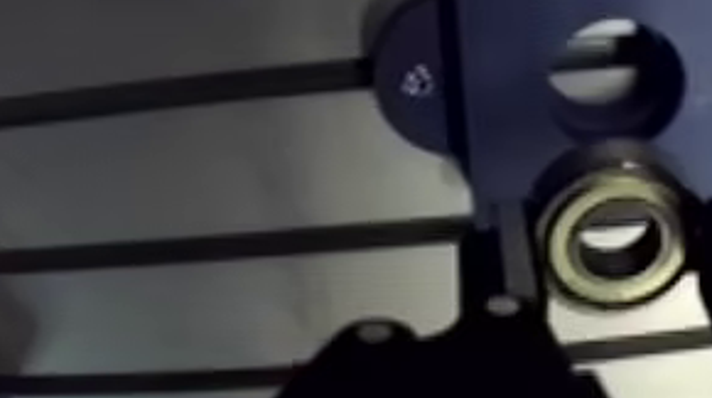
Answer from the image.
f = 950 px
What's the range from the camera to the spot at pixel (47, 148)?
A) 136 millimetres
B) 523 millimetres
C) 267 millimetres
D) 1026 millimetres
C) 267 millimetres

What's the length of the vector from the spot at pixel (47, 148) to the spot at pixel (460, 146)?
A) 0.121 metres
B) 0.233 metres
A) 0.121 metres

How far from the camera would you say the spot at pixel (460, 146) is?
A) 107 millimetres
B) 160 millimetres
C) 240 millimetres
C) 240 millimetres

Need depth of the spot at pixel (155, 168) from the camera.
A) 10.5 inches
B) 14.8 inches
A) 10.5 inches

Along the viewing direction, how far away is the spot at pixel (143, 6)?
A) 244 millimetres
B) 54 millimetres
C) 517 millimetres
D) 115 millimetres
A) 244 millimetres

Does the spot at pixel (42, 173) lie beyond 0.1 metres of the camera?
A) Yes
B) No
A) Yes

